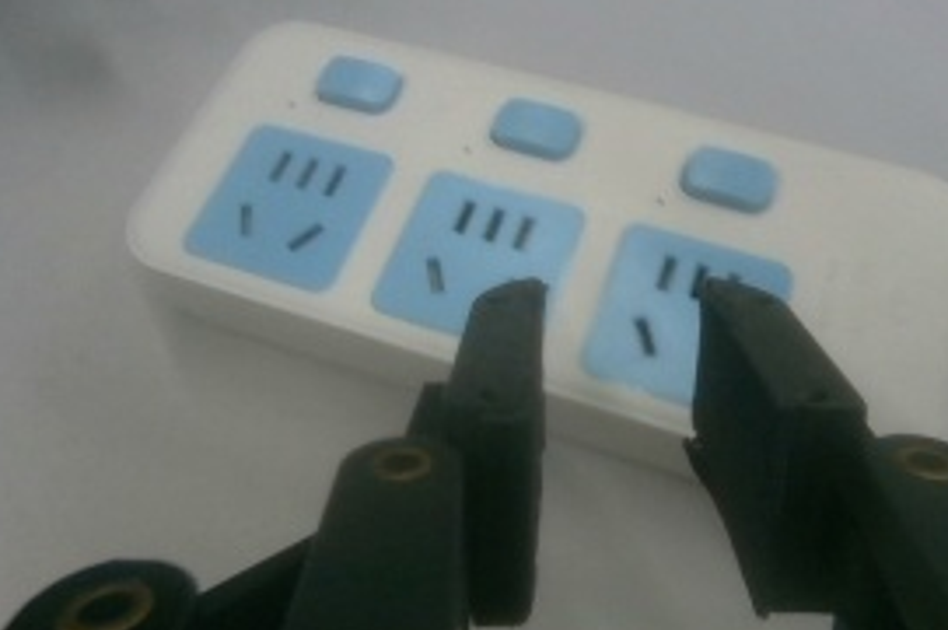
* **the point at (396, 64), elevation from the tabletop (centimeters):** 2.8
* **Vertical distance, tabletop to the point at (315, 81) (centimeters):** 2.8
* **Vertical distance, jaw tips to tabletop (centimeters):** 5.5
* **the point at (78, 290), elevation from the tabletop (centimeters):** 0.0
